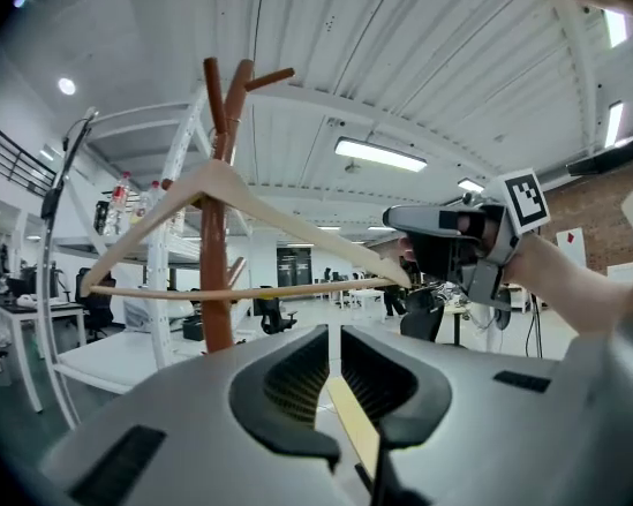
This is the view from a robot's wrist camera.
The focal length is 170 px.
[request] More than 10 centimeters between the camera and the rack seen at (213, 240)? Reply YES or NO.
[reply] YES
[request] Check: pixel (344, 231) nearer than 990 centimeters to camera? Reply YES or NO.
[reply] YES
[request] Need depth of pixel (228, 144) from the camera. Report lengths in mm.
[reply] Roughly 204 millimeters.
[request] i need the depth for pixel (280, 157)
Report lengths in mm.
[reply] 2249 millimeters from the camera.
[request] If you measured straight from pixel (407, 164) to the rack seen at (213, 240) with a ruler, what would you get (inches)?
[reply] Straight line: 92.2 inches.
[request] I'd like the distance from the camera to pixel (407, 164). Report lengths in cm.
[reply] About 184.2 centimeters from the camera.
